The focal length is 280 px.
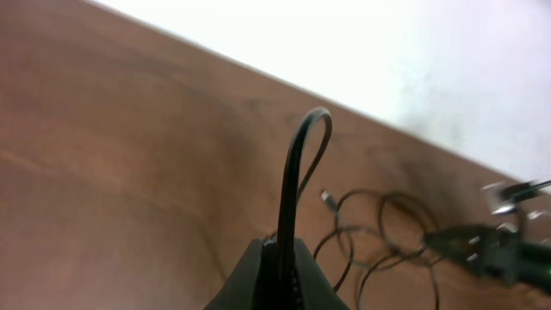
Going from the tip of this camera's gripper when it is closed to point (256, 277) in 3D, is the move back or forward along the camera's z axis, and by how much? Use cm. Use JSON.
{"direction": "back", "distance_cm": 2.8}

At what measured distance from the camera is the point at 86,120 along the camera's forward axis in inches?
17.82

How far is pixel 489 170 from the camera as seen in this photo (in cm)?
76.4

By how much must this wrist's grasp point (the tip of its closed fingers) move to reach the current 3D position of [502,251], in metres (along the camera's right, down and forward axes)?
(0.272, 0.082, 0.239)

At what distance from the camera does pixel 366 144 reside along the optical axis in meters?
0.64

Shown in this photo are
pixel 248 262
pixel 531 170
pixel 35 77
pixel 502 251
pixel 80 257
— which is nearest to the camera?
pixel 248 262

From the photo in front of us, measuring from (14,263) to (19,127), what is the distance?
7.86 inches

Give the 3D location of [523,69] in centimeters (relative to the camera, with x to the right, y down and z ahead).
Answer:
(45.5, -16.0, 51.4)

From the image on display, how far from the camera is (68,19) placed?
1.716 ft

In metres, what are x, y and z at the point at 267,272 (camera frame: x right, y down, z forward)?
(-0.003, 0.031, 0.073)

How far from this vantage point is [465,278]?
0.57 m

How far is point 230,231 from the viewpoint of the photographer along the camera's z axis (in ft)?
1.49

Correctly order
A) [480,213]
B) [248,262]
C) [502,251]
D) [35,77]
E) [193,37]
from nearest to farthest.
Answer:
[248,262]
[502,251]
[35,77]
[193,37]
[480,213]

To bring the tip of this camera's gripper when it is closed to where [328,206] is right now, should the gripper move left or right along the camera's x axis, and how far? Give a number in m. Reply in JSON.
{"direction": "right", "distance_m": 0.099}

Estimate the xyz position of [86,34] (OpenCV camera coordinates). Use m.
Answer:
(-0.361, -0.229, 0.522)

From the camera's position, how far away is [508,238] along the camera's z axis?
33.9 centimetres

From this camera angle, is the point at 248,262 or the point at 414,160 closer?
the point at 248,262

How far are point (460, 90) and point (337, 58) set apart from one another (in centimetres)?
26.7

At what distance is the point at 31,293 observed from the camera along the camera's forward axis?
341 millimetres

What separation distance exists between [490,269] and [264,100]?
18.31 inches

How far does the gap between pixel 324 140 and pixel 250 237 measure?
0.26 m

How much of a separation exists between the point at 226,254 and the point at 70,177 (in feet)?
0.85

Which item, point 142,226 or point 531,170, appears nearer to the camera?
point 142,226

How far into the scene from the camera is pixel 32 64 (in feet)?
1.52

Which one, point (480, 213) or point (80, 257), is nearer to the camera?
point (80, 257)

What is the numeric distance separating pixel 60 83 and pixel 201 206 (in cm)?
31.7

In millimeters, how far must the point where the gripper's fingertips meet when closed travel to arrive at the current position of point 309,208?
436
